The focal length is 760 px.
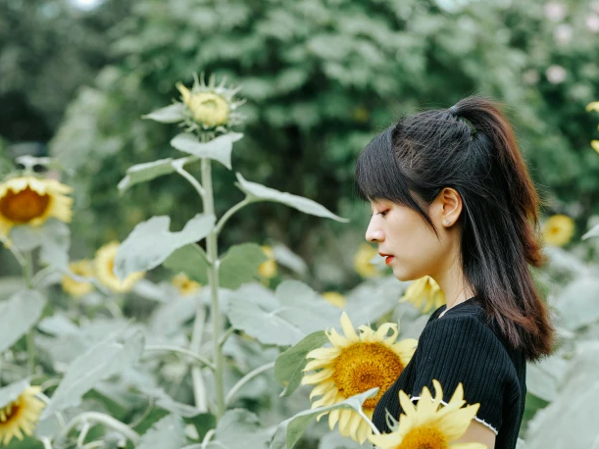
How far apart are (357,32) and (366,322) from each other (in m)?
2.63

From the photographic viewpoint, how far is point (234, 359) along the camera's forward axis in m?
2.22

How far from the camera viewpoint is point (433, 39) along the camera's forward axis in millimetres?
3946

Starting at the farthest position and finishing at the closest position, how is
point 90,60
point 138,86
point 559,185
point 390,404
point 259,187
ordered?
point 90,60 → point 559,185 → point 138,86 → point 259,187 → point 390,404

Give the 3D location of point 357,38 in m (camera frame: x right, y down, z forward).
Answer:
(0.29, -0.92, 3.79)

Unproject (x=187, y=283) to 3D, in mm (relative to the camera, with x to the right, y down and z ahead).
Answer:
(-424, 225, 2875)

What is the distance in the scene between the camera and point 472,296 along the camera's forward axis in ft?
3.78

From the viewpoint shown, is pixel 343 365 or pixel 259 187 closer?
pixel 343 365

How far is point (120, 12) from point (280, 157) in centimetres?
1000

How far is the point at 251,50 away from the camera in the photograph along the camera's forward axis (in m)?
3.70

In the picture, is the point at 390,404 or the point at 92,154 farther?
the point at 92,154

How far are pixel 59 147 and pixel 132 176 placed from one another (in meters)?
4.75

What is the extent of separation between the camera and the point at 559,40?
5295 mm

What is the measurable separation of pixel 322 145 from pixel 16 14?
899cm

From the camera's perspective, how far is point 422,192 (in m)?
1.14

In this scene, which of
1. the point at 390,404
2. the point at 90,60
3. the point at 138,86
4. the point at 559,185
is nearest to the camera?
the point at 390,404

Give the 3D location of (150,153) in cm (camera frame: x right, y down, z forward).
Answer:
(-83, -40, 424)

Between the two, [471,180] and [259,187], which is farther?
[259,187]

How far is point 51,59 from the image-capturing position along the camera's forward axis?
12.7 metres

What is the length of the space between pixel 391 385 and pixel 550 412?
1.56ft

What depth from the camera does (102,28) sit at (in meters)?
13.3

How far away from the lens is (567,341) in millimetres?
2028

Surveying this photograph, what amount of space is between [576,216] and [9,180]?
468cm
